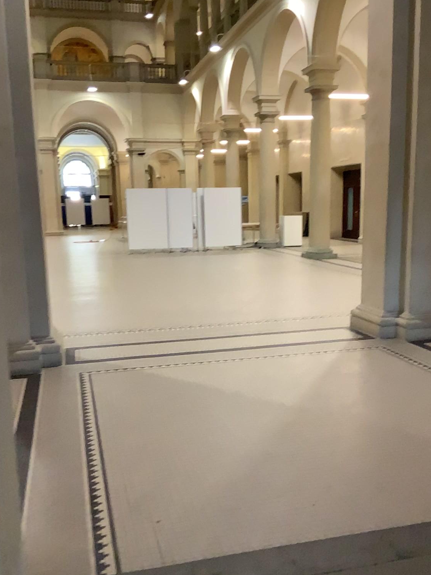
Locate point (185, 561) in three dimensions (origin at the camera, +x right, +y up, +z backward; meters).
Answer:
(-0.13, -1.16, -2.54)

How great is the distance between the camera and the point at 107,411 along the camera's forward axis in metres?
4.45

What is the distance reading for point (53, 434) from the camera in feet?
13.1

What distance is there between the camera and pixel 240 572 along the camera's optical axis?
2.46 m

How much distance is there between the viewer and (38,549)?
266 cm

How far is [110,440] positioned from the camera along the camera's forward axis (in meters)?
3.87

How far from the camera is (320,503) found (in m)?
2.98

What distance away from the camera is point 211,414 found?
4313 millimetres

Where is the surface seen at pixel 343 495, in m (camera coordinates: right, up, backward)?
(0.66, -1.06, -3.07)

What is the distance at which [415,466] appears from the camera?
3.39m

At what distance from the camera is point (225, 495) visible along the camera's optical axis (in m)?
3.10

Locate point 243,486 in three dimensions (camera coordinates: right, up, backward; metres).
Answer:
(0.15, -1.05, -3.19)
